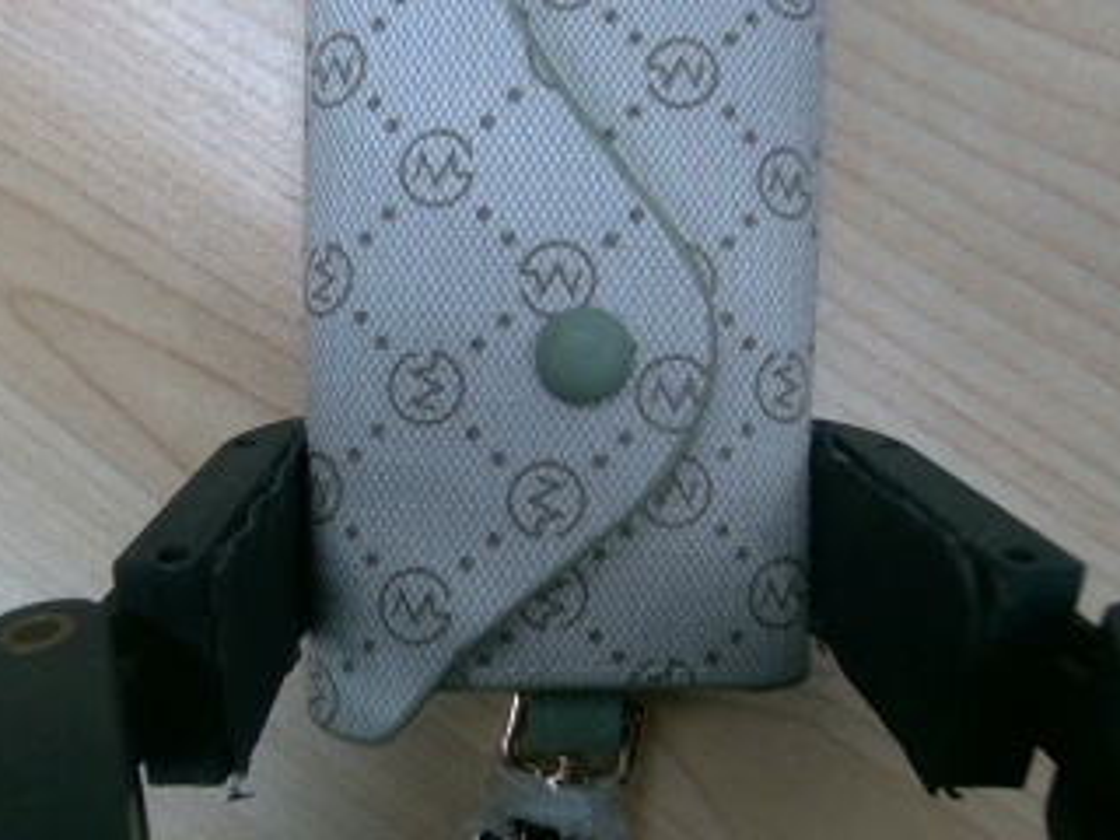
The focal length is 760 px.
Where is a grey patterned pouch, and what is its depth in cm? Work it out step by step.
Pixel: (561, 145)
Edge pixels: (309, 371), (810, 371)
Size in the image = 810 − 309 = 501 px
Actual size ≈ 5.2 cm
Distance from the camera = focal length × actual size ÷ size in the image = 760 × 5.2 ÷ 501 = 7.9 cm
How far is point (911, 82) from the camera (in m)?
0.11
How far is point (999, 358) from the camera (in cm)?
10.8
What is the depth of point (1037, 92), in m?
0.11
